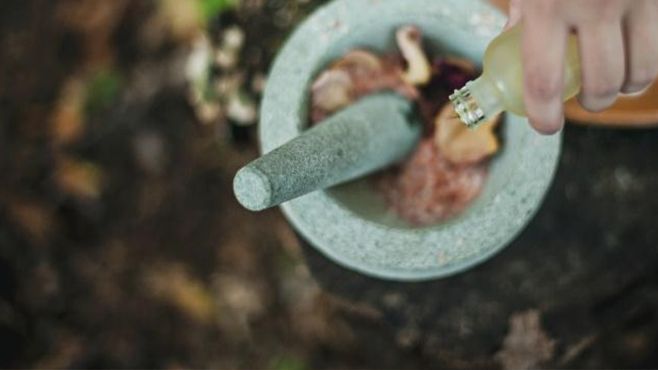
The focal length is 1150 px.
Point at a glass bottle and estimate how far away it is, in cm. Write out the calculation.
Location: (505, 81)
Opposite edges: (454, 106), (577, 47)
Size in pixels = √((577 − 454)² + (106 − 47)²) = 136 px
Actual size ≈ 5.3 cm
Distance from the camera = focal length × actual size ÷ size in pixels = 1150 × 5.3 ÷ 136 = 44.8 cm
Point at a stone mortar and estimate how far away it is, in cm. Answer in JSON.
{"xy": [360, 205], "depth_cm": 53.4}
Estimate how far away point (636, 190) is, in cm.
58.8
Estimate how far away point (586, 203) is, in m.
0.586
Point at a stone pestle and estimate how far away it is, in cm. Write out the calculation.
Location: (333, 152)
Opposite edges: (237, 195), (415, 112)
Size in pixels = √((415 − 237)² + (195 − 112)²) = 196 px
Actual size ≈ 8.3 cm
Distance from the camera = focal length × actual size ÷ size in pixels = 1150 × 8.3 ÷ 196 = 48.7 cm
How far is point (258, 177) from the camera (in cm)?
43.5
